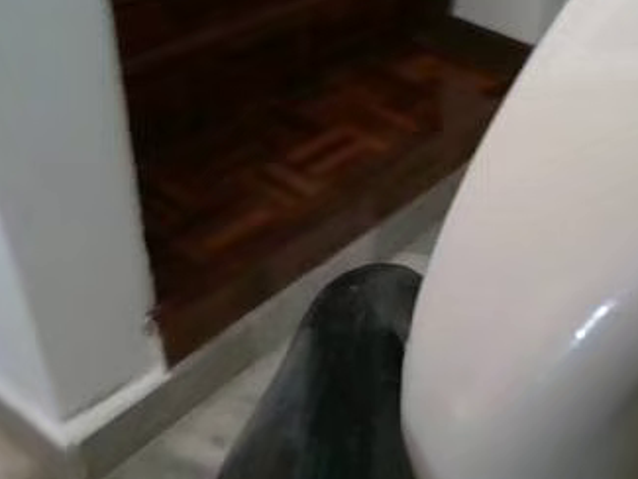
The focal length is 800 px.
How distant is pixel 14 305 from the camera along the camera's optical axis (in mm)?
862

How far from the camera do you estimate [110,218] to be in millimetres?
869

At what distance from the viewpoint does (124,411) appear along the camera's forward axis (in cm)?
98.1

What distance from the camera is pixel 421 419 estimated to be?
61 millimetres

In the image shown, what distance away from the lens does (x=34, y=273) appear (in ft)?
2.75

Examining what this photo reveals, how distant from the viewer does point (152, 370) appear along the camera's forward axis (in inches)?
39.65

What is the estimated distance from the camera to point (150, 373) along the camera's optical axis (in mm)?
1006

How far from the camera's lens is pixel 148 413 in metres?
1.01

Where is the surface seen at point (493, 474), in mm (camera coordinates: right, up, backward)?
(13, -17, -56)

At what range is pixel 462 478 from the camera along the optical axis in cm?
5.8
